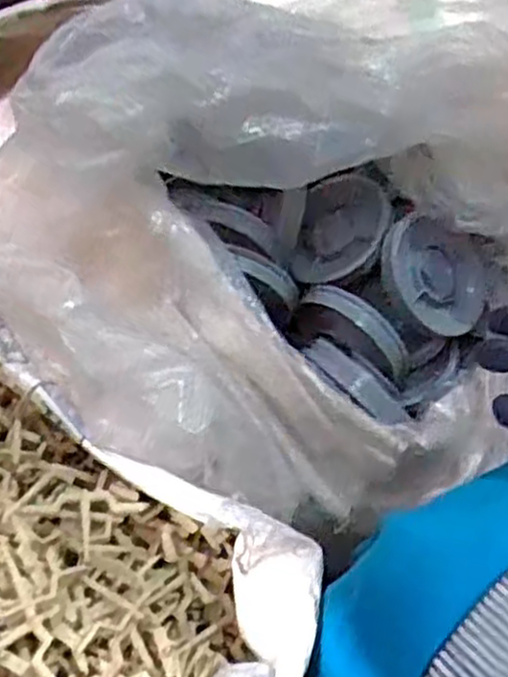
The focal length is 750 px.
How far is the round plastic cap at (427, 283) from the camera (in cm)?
81.0
